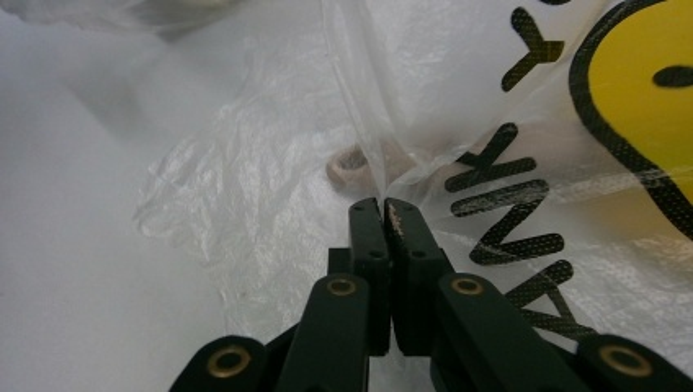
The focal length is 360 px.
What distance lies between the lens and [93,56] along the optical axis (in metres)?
0.218

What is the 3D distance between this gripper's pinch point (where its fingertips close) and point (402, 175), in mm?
27

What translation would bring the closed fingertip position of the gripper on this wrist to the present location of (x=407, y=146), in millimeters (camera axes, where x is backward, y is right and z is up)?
(-30, 16, 26)

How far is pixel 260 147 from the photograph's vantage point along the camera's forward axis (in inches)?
6.28

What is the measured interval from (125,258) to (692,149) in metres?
0.218

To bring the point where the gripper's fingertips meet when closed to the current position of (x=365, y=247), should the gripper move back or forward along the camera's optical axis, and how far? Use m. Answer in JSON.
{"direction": "back", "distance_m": 0.032}

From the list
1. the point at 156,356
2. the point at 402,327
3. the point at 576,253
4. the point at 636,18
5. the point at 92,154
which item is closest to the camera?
the point at 402,327

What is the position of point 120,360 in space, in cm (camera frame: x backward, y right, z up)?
(-13.0, -8.3, -6.1)

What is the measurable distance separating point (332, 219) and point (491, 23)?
123mm

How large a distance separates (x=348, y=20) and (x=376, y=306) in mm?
153

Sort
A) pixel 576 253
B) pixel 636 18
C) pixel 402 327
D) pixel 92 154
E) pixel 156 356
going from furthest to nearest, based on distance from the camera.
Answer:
pixel 92 154
pixel 636 18
pixel 156 356
pixel 576 253
pixel 402 327

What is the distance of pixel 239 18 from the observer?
0.669 ft

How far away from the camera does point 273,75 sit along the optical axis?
0.583ft

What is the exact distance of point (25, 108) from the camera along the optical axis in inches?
8.23

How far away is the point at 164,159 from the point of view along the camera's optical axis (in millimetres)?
169

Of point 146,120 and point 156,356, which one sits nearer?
point 156,356

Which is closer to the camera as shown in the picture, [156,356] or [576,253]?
[576,253]

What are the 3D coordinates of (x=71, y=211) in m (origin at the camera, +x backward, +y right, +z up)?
(-0.167, -0.130, -0.008)

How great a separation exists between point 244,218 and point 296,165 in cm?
3.1

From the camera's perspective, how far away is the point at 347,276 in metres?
0.071

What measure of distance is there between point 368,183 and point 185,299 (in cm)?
8.3

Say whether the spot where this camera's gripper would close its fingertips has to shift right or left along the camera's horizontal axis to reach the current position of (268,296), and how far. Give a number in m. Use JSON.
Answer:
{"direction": "left", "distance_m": 0.037}

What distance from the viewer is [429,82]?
16.4 cm

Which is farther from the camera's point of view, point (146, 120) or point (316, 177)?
point (146, 120)

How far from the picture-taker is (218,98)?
0.179 m

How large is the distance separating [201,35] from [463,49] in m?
0.146

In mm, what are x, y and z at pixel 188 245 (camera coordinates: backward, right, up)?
(-145, -64, -21)
